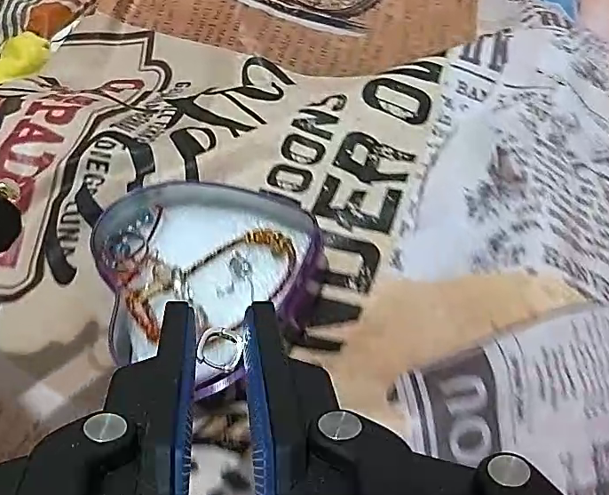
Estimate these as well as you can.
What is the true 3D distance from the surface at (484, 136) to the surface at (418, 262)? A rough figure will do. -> Approx. 9 centimeters
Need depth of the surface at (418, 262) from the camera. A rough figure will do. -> Approx. 25 centimeters
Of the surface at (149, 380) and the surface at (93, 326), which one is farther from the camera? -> The surface at (93, 326)
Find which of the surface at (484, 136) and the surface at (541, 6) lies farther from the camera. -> The surface at (541, 6)
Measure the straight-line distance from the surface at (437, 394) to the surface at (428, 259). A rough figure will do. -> Approx. 8 centimeters
